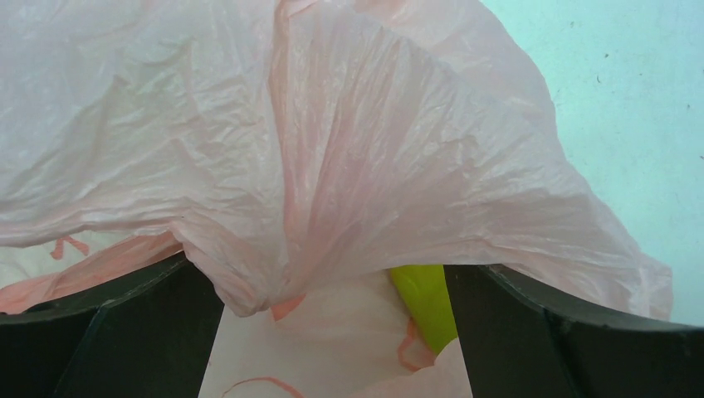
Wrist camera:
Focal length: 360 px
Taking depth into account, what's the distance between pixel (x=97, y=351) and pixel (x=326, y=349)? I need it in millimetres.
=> It's about 188 millimetres.
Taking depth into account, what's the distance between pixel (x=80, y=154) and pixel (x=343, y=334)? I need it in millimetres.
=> It's about 193 millimetres.
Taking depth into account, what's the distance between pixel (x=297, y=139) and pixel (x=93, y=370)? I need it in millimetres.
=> It's about 73 millimetres.
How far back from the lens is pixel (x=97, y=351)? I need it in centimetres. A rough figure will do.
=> About 7 centimetres.
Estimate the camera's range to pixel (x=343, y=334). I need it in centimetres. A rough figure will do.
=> 25 centimetres, roughly.
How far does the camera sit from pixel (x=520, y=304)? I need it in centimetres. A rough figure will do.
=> 8 centimetres from the camera.
